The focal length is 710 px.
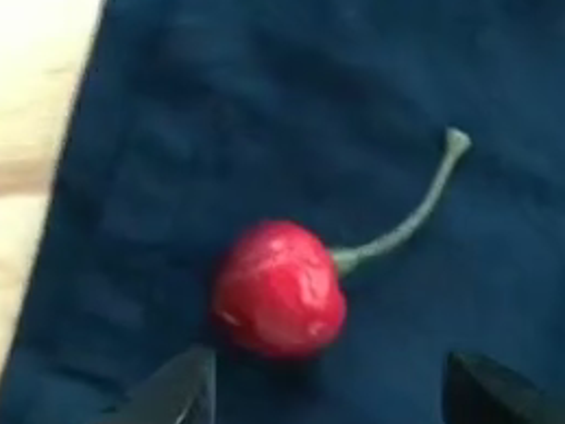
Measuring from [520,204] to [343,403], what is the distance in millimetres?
47

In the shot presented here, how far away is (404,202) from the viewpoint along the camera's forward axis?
0.403 feet

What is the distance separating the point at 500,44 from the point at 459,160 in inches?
0.80

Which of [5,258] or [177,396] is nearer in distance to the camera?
[177,396]

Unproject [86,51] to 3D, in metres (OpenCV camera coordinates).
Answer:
(-0.033, -0.027, 0.122)

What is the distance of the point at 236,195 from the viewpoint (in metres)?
0.119

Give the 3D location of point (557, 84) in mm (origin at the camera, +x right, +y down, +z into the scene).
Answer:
(47, -22, 124)

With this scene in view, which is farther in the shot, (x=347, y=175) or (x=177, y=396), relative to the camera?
(x=347, y=175)

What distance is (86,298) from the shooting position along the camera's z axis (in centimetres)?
12.0

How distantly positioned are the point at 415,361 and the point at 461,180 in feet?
0.107

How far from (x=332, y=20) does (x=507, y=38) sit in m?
0.031

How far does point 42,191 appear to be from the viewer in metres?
0.123

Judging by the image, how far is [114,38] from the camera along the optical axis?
0.381 ft

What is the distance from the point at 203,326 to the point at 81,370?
23 millimetres

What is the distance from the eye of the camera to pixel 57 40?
0.122 meters

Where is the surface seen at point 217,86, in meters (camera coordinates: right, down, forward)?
(-0.010, -0.020, 0.115)

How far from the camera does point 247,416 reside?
4.81 inches

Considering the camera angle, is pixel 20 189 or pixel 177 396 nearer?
pixel 177 396

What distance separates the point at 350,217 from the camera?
0.400 ft

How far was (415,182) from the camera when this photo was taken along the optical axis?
123mm
